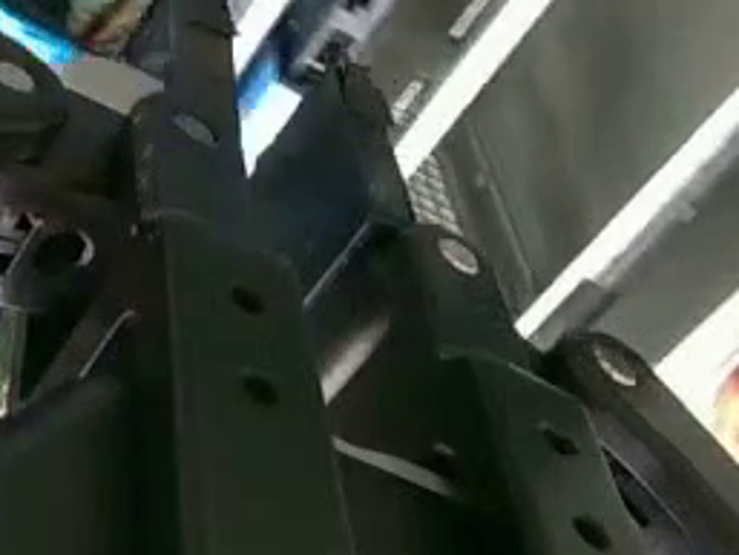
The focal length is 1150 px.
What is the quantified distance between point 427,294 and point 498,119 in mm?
226

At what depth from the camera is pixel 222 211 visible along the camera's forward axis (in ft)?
0.341

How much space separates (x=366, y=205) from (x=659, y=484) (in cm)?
4.0

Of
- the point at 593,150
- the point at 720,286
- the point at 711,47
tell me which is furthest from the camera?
the point at 593,150

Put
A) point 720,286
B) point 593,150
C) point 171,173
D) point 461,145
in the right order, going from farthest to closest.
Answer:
point 461,145, point 593,150, point 720,286, point 171,173

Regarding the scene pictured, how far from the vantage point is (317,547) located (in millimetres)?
73

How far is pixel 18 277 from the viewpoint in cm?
10.5

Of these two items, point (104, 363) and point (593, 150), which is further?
point (593, 150)

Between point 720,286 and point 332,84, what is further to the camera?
point 720,286

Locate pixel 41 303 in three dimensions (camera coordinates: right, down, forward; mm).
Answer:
(-31, 3, 107)

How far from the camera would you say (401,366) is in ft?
0.365

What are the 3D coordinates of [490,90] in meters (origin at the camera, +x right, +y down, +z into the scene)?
(0.035, -0.056, 0.343)

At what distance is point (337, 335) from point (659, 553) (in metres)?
0.036

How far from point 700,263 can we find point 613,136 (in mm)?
64

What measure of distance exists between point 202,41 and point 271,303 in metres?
0.054

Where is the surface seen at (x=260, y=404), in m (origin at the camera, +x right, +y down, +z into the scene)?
(-0.008, 0.009, 0.083)

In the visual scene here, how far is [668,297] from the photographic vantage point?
23.3 centimetres

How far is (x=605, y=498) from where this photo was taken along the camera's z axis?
0.310 feet

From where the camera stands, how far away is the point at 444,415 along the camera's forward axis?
0.102 meters

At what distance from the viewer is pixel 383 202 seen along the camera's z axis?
128 mm

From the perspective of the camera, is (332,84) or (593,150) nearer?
(332,84)

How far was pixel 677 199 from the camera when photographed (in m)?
0.225
